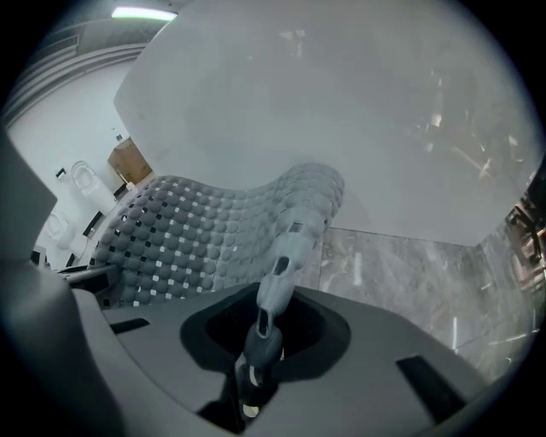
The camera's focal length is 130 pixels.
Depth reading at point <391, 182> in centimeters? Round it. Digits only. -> 20
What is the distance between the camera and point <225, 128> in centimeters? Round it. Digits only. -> 21
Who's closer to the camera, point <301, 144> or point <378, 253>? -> point <301, 144>
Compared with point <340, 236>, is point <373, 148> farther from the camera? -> no
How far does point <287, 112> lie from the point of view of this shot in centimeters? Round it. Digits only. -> 17
